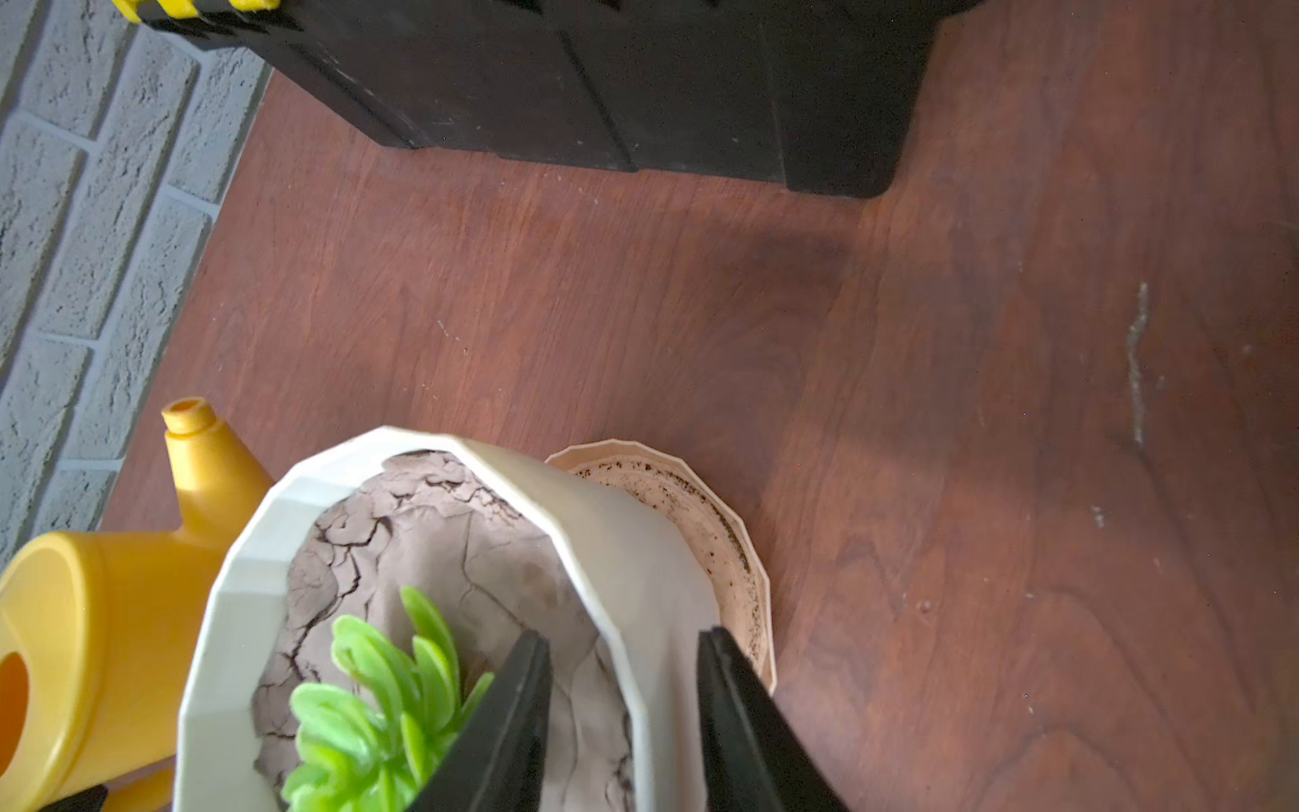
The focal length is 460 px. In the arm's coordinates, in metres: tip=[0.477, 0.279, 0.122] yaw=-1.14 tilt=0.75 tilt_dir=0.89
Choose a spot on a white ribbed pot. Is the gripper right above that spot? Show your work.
White ribbed pot: pixel (232, 597)
Going straight down, the gripper lands at: (725, 577)
Gap right in the image ≈ -0.116 m
Gap up in the image ≈ 0.004 m
Image right, in the arm's axes = (cos(yaw), sin(yaw)) = (cos(-1.14), sin(-1.14)) = (0.418, -0.909)
Image up, in the arm's axes = (-sin(yaw), cos(yaw)) = (0.909, 0.418)
Move = gap right × image right + gap up × image up = -0.116 × (0.418, -0.909) + 0.004 × (0.909, 0.418) = (-0.045, 0.107) m
Goal = tip + move = (0.477, 0.279) + (-0.045, 0.107) = (0.432, 0.386) m
Length of the move = √((-0.045)² + 0.107²) = 0.116 m
Lined up (within 0.02 m)? 0.116 ≥ 0.02, so no
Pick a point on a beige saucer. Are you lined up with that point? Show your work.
Beige saucer: pixel (731, 535)
Going straight down, the gripper lands at: (725, 577)
Gap right in the image ≈ 0.003 m
Gap up in the image ≈ 0.016 m
Image right, in the arm's axes = (cos(yaw), sin(yaw)) = (cos(-1.14), sin(-1.14)) = (0.418, -0.909)
Image up, in the arm's axes = (-sin(yaw), cos(yaw)) = (0.909, 0.418)
Move = gap right × image right + gap up × image up = 0.003 × (0.418, -0.909) + 0.016 × (0.909, 0.418) = (0.016, 0.004) m
Goal = tip + move = (0.477, 0.279) + (0.016, 0.004) = (0.493, 0.283) m
Length of the move = √(0.016² + 0.004²) = 0.016 m
Lined up (within 0.02 m)? 0.016 < 0.02, so yes
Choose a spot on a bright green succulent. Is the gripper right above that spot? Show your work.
Bright green succulent: pixel (385, 700)
Going straight down, the gripper lands at: (725, 577)
Gap right in the image ≈ -0.052 m
Gap up in the image ≈ -0.011 m
Image right, in the arm's axes = (cos(yaw), sin(yaw)) = (cos(-1.14), sin(-1.14)) = (0.418, -0.909)
Image up, in the arm's axes = (-sin(yaw), cos(yaw)) = (0.909, 0.418)
Move = gap right × image right + gap up × image up = -0.052 × (0.418, -0.909) + (-0.011) × (0.909, 0.418) = (-0.032, 0.043) m
Goal = tip + move = (0.477, 0.279) + (-0.032, 0.043) = (0.445, 0.322) m
Length of the move = √((-0.032)² + 0.043²) = 0.054 m
Lined up (within 0.02 m)? 0.054 ≥ 0.02, so no
